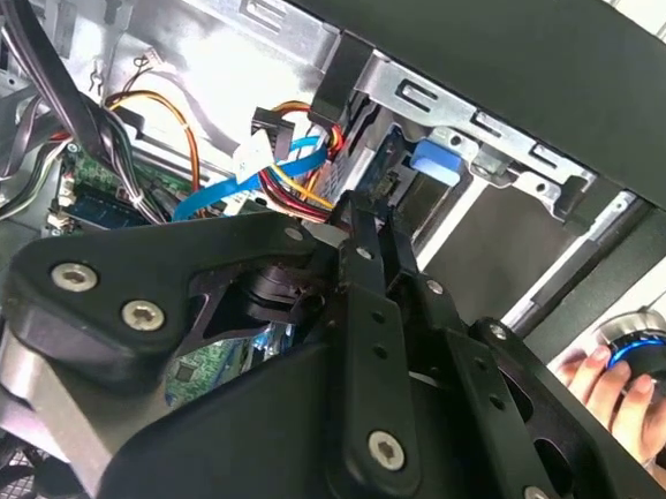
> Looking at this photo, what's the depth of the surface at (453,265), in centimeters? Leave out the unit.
28.2
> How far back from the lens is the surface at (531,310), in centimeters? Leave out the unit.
17.7
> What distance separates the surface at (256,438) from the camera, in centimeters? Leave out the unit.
6.4
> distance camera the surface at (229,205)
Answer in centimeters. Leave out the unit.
27.9
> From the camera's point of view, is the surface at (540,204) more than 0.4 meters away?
No.
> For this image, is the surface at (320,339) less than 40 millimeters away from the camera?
No.
